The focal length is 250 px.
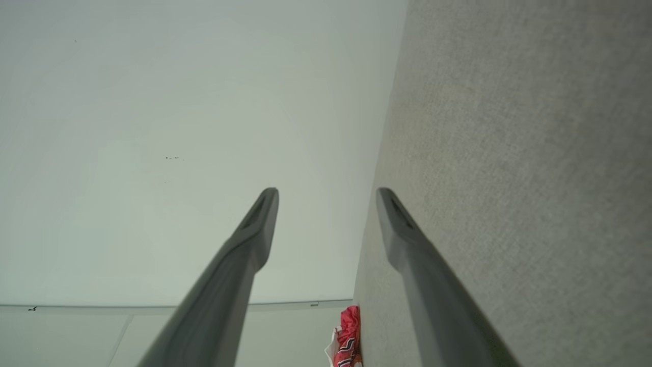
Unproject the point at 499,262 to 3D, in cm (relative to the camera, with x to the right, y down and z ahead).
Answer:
(11.0, 5.2, 15.3)

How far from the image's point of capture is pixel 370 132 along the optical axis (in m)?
0.646

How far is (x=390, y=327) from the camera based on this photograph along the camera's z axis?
13.37 inches

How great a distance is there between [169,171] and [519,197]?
0.774 m

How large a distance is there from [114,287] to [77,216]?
0.391 meters

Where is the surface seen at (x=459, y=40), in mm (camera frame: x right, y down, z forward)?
(105, -109, 190)

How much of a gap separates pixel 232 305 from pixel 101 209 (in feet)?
3.175

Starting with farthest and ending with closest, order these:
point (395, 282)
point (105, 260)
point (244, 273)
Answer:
point (105, 260), point (395, 282), point (244, 273)

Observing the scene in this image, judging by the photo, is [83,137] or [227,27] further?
[83,137]

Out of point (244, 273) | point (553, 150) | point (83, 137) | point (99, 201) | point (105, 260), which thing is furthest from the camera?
point (105, 260)

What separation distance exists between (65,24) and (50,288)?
1.077 m

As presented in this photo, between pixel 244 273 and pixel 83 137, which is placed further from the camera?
pixel 83 137

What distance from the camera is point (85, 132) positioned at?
23.80 inches

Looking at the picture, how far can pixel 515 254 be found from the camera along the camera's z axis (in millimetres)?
141

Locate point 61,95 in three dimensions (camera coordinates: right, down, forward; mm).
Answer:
(-617, -199, 550)

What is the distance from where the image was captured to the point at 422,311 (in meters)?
0.064

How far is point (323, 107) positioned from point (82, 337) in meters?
1.146

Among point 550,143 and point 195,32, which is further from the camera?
point 195,32

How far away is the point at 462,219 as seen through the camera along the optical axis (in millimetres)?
188

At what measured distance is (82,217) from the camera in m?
0.767

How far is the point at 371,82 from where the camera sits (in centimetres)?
57.5

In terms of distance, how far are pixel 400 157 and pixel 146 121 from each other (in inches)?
24.41

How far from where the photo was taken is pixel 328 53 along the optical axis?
0.537 meters
